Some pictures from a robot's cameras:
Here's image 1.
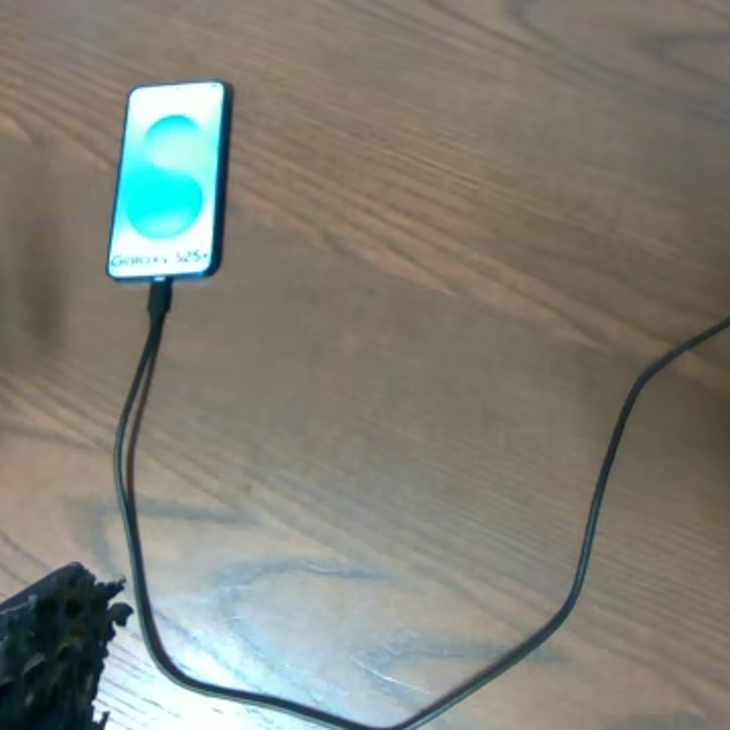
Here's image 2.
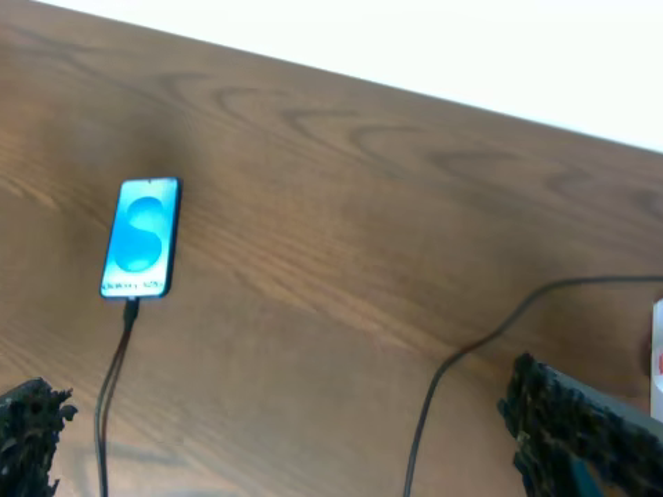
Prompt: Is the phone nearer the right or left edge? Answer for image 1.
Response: left

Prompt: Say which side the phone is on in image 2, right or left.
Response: left

